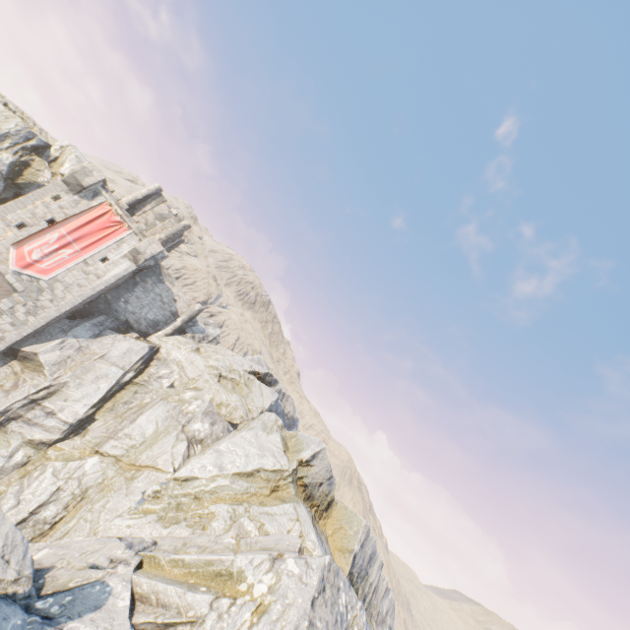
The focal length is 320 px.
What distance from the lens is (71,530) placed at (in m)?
16.5

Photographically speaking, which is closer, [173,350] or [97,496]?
[97,496]

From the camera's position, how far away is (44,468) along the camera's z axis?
1953 cm

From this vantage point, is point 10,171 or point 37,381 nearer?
point 37,381

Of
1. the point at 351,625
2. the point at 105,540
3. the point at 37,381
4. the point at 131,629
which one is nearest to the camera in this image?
the point at 131,629

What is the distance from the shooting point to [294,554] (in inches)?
568

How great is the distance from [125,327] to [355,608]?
28503mm

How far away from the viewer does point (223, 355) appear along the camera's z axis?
33.3 m

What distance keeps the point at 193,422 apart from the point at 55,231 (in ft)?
64.1

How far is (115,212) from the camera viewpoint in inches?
1103

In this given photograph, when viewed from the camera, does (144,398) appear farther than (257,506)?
Yes

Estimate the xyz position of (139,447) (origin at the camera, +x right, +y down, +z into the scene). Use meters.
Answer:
(-11.84, 8.92, 21.22)

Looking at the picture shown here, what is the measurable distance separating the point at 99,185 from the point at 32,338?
1409 centimetres

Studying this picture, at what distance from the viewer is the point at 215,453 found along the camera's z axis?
69.4 feet

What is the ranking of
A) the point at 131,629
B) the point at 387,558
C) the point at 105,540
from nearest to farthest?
the point at 131,629, the point at 105,540, the point at 387,558

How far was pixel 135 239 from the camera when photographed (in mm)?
28891

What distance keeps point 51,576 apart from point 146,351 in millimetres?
18765

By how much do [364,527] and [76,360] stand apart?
86.4ft

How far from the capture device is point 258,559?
13281 mm

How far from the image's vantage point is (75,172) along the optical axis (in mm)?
26672

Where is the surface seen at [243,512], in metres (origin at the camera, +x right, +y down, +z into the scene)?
(-4.23, 11.71, 18.69)

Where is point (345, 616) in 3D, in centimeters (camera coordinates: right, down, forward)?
(143, 1442, 1505)

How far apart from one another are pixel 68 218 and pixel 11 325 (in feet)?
31.5
